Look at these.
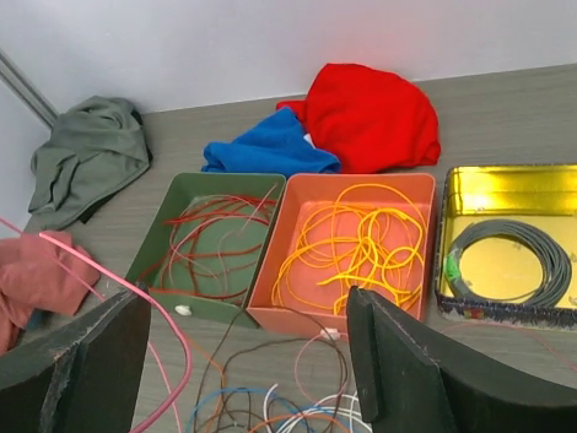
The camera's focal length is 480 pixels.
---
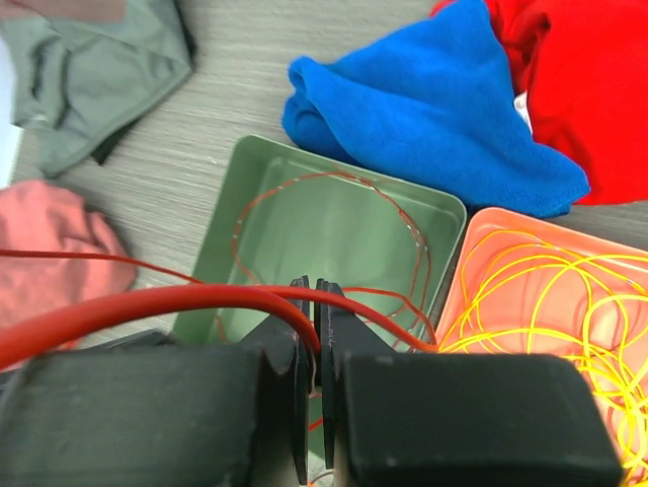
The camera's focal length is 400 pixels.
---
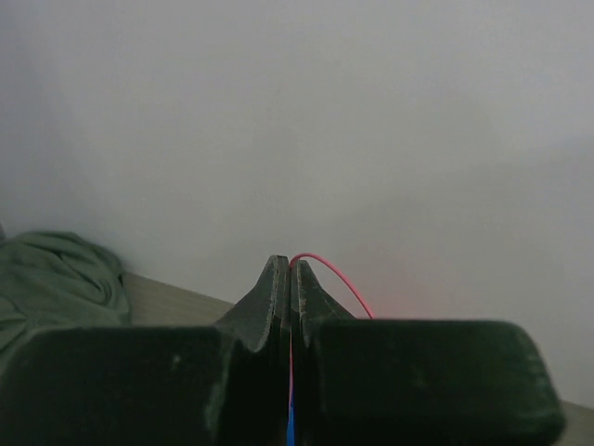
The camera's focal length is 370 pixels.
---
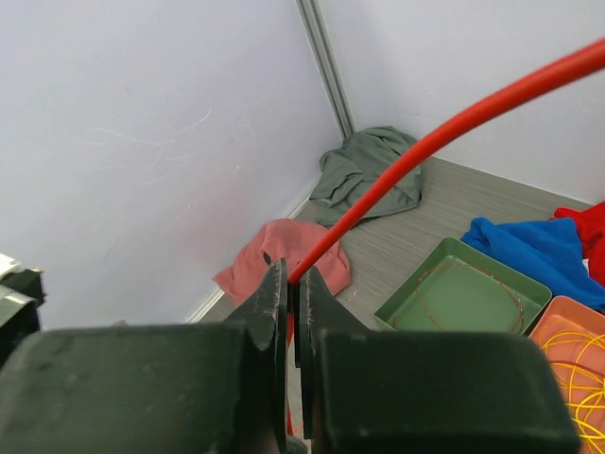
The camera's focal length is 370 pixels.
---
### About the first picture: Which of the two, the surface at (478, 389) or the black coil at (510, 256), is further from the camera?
Between the surface at (478, 389) and the black coil at (510, 256), the greater distance from the camera belongs to the black coil at (510, 256).

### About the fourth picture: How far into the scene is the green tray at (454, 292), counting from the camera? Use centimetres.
The depth of the green tray at (454, 292) is 63.5 centimeters.

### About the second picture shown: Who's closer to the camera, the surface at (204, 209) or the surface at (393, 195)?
From the camera's viewpoint, the closer of the surface at (204, 209) and the surface at (393, 195) is the surface at (393, 195).

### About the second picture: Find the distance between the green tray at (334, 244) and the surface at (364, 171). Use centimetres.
The straight-line distance between the green tray at (334, 244) and the surface at (364, 171) is 8.2 centimeters.

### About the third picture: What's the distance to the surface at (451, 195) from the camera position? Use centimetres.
The camera is separated from the surface at (451, 195) by 41.3 centimeters.

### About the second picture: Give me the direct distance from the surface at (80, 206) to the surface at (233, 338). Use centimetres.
Between the surface at (80, 206) and the surface at (233, 338), the distance is 20.8 centimeters.

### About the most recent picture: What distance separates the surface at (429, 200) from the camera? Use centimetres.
From the lens, the surface at (429, 200) is about 76.8 centimeters away.

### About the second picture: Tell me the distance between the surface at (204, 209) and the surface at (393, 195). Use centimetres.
The Euclidean distance from the surface at (204, 209) to the surface at (393, 195) measures 18.3 centimeters.

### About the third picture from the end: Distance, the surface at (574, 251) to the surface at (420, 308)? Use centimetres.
distance from the surface at (574, 251) to the surface at (420, 308) is roughly 11.5 centimeters

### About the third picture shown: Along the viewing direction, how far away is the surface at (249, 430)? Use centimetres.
The surface at (249, 430) appears at a camera distance of 5.1 centimeters.

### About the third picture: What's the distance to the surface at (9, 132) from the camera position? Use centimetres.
The surface at (9, 132) has a depth from the camera of 45.1 centimeters.

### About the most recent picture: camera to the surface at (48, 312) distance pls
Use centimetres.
The camera is separated from the surface at (48, 312) by 63.7 centimeters.

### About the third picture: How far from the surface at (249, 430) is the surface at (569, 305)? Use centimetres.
The actual distance between the surface at (569, 305) and the surface at (249, 430) is close to 59.0 centimeters.

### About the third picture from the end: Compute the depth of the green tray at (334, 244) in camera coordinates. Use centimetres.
By my estimate, the green tray at (334, 244) is 33.7 centimeters from the camera.

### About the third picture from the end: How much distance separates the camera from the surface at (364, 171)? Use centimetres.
The camera is separated from the surface at (364, 171) by 27.6 centimeters.

